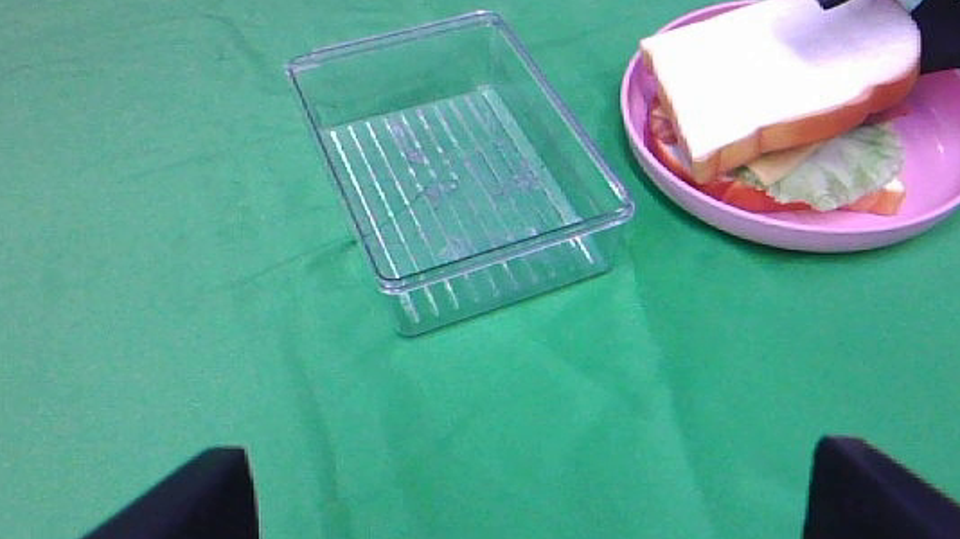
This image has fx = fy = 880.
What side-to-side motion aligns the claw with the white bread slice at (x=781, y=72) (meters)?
right: 0.14 m

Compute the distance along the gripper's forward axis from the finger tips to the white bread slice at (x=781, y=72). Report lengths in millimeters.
388 mm

